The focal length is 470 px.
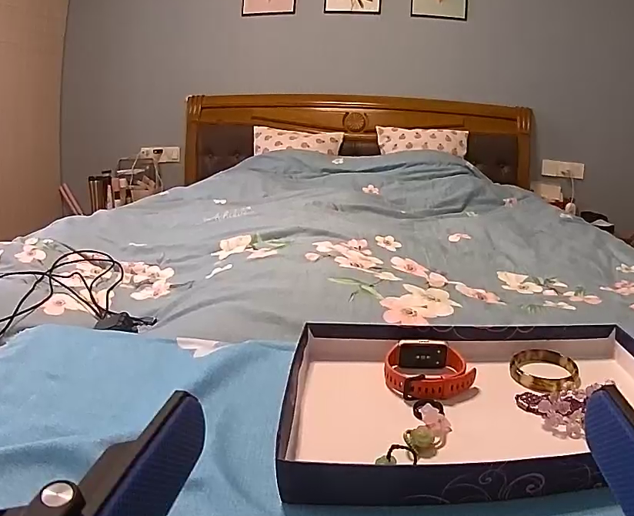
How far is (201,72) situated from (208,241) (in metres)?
1.717

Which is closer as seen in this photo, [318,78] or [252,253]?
[252,253]

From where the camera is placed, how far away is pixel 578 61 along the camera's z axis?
2.123 m

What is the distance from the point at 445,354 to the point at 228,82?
2.351 meters

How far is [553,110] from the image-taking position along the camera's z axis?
87.45 inches

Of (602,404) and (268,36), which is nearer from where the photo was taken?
(602,404)

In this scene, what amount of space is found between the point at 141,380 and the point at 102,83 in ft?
8.785

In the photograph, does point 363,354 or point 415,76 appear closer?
point 363,354

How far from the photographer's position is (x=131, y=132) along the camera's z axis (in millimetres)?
2551

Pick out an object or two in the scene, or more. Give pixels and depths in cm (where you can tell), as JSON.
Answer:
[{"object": "purple bead bracelet", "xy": [558, 404]}, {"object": "shallow dark-blue tray", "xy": [432, 487], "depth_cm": 23.1}, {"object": "red smartwatch", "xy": [428, 369]}, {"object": "brownish bangle", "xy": [544, 369]}, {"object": "black cable", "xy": [18, 293]}, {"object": "green-and-pink bead string", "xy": [422, 433]}]

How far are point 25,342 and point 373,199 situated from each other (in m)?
1.396

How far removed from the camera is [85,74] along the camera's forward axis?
2495 mm

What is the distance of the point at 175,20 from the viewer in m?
2.353

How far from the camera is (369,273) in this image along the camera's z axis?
2.482ft

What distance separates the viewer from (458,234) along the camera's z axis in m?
1.273

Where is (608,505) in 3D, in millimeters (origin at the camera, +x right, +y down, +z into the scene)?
(165, 148, 211)

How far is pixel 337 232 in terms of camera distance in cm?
101.5

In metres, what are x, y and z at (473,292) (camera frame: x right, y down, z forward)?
(0.271, 0.060, 0.791)
